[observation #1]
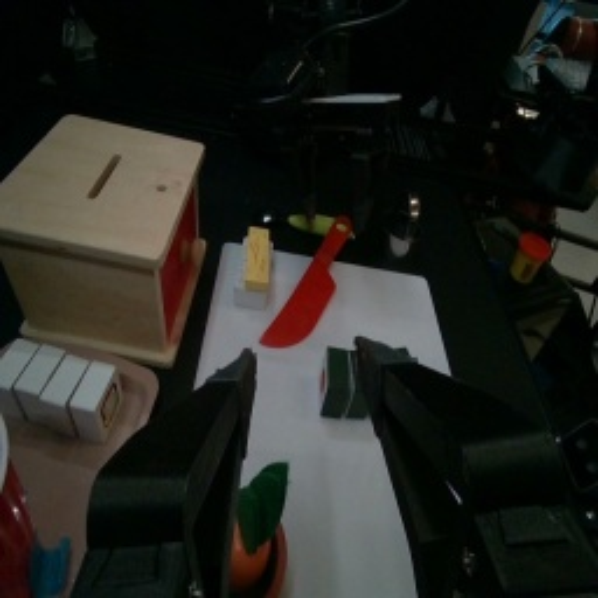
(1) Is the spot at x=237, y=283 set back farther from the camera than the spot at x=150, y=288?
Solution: yes
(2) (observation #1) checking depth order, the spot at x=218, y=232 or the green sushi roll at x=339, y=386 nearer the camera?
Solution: green sushi roll at x=339, y=386
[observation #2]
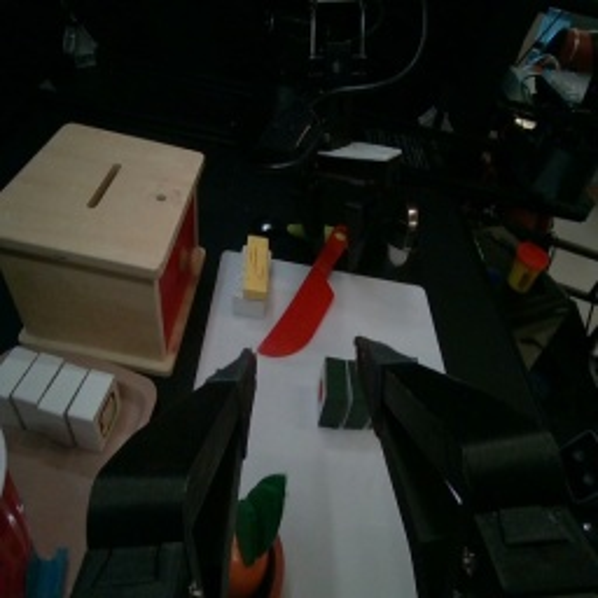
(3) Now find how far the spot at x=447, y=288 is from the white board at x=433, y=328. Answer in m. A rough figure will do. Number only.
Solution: 0.08
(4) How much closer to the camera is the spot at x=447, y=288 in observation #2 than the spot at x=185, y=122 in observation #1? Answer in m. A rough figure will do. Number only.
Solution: 0.14
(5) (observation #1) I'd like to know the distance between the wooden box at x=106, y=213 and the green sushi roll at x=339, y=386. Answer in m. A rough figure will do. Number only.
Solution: 0.24
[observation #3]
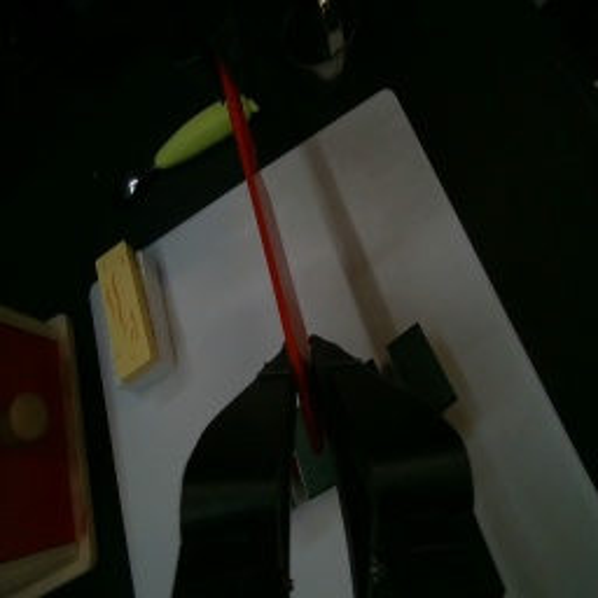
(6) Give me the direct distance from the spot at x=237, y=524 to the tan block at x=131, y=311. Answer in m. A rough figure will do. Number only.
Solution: 0.24
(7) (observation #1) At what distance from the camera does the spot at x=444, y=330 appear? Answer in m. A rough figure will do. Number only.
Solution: 0.47
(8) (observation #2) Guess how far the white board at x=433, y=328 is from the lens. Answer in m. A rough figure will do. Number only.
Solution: 0.47
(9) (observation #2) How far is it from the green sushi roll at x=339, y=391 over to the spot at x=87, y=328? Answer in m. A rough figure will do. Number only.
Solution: 0.25
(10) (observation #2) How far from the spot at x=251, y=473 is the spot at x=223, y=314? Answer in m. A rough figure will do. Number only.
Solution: 0.15
